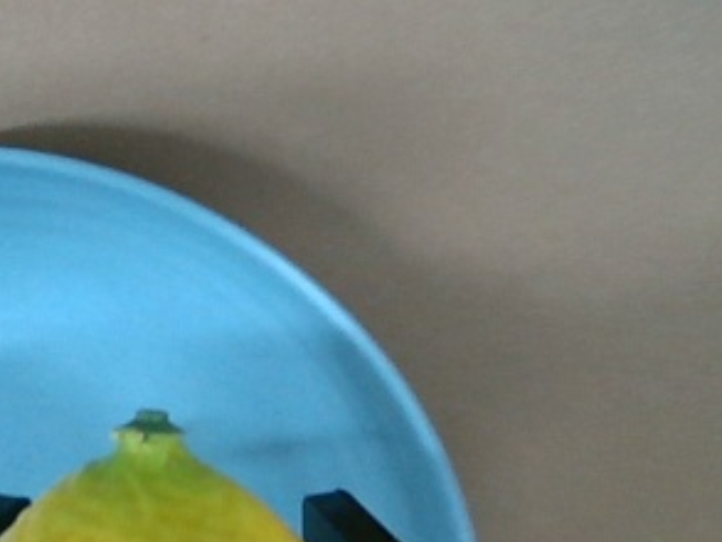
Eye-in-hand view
The distance between the camera and the point at (705,493) comes out to 21.9 cm.
The distance between the camera and the point at (225,109) comes out to 19.1 cm.
The distance between the camera and the point at (444,48) comes out to 18.9 cm.
